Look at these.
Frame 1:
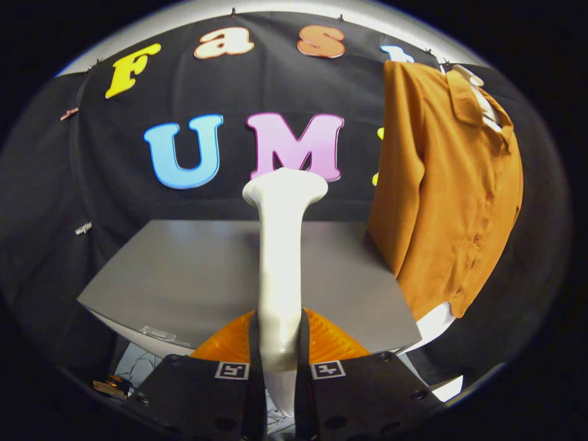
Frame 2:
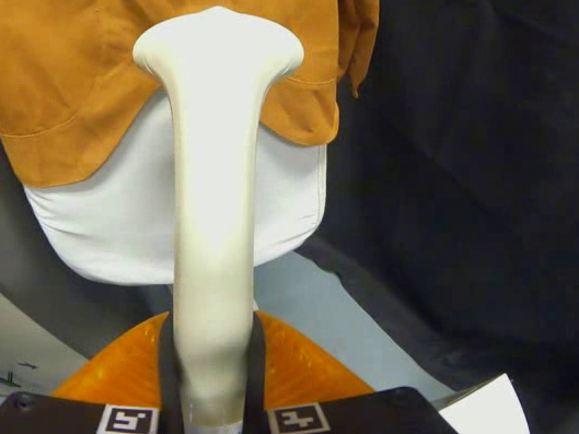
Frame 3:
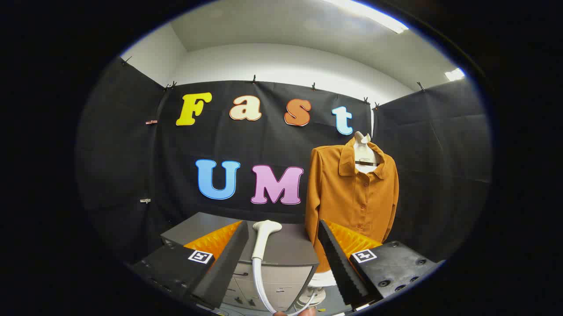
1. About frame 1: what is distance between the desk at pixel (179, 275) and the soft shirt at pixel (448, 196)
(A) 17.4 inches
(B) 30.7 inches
(A)
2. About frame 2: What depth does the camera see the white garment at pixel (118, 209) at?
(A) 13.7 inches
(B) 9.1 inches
(A)
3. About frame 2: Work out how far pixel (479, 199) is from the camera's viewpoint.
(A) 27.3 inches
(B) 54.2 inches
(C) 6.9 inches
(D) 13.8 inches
(A)
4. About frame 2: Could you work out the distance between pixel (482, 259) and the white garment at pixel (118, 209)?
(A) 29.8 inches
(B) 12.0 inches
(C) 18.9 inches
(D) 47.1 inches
(A)
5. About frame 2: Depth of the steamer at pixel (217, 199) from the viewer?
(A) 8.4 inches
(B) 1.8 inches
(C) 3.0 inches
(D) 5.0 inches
(D)
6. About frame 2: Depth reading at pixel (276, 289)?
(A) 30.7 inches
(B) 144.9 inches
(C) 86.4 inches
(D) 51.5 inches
(D)
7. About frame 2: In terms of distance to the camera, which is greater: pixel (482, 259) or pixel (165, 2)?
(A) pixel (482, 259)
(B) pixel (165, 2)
(A)
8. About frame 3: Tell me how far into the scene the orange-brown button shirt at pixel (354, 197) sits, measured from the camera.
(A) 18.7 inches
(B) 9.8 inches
(A)
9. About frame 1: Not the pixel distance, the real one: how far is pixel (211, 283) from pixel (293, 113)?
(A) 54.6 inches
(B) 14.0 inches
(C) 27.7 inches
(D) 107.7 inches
(C)
